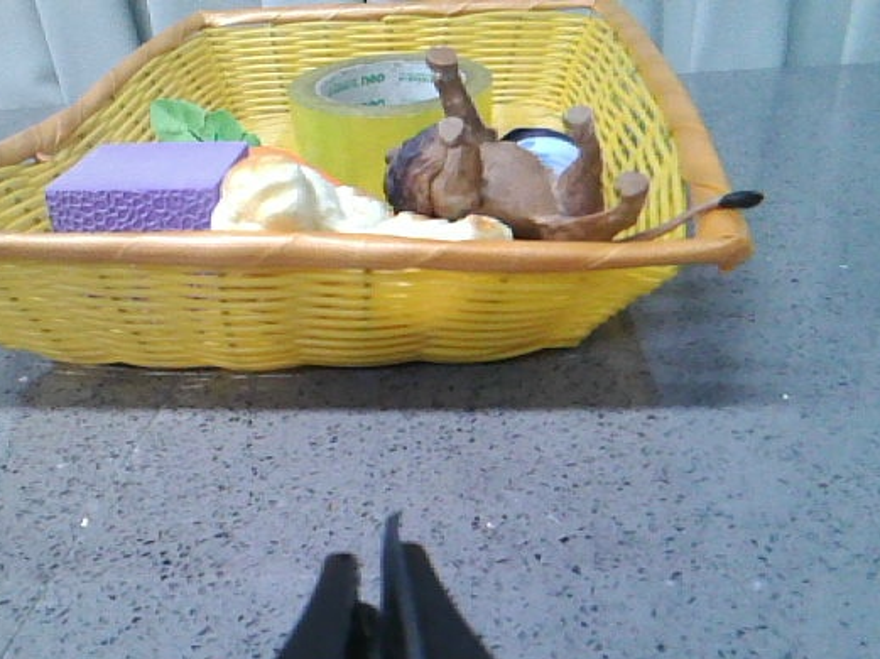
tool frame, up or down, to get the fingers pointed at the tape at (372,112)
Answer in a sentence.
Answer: For pointing at the tape at (372,112), the required vertical shift in the gripper's own frame is up.
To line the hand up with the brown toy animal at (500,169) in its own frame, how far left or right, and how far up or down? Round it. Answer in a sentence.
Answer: Aligning the claw with the brown toy animal at (500,169) in the end effector's frame takes 4 centimeters right and 4 centimeters up.
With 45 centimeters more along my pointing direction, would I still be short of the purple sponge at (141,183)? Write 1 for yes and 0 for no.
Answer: 0
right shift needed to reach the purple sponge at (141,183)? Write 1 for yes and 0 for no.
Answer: 0
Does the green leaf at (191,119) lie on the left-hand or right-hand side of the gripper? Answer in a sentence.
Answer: For alignment with the green leaf at (191,119), the direction of travel is left.
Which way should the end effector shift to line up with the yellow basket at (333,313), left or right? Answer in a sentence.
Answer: To reach the yellow basket at (333,313), the hand has to go left.
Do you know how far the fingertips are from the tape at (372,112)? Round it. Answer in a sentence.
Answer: The Euclidean distance from the gripper fingertips to the tape at (372,112) is 35 centimeters.
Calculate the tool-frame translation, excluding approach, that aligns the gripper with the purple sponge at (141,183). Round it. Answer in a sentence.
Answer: Aligning the claw with the purple sponge at (141,183) in the gripper frame takes 8 centimeters left and 4 centimeters up.
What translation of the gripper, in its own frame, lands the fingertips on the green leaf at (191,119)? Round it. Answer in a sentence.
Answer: The hand-frame displacement from the fingertips to the green leaf at (191,119) is 9 centimeters left, 5 centimeters up and 32 centimeters forward.
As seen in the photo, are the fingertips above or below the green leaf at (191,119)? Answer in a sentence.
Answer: The fingertips appear below the green leaf at (191,119) in the photo.
